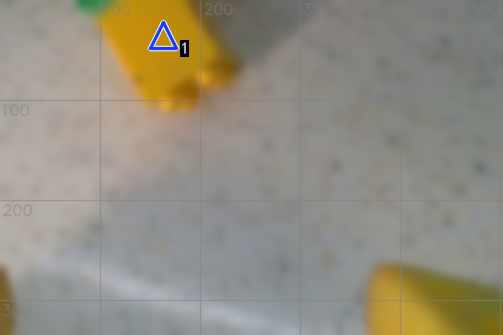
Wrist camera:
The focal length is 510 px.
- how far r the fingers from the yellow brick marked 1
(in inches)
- approximately 4.0 inches
